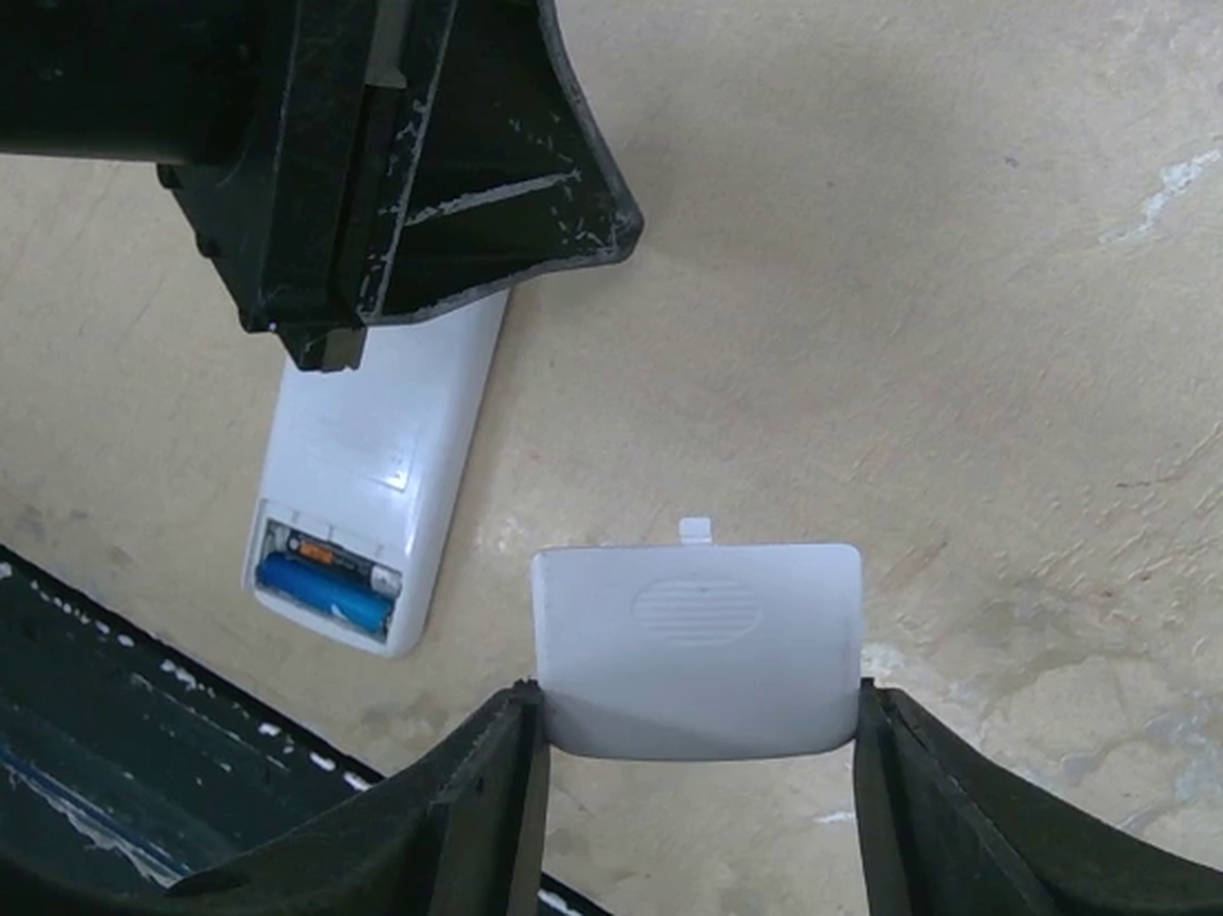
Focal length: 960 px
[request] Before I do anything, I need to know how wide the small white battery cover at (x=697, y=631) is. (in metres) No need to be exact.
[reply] 0.05
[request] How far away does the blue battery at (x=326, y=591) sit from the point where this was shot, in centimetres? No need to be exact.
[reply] 27
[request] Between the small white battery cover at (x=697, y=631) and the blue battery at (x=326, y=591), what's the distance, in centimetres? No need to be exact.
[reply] 17
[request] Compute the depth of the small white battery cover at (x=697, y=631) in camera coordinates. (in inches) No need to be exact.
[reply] 6
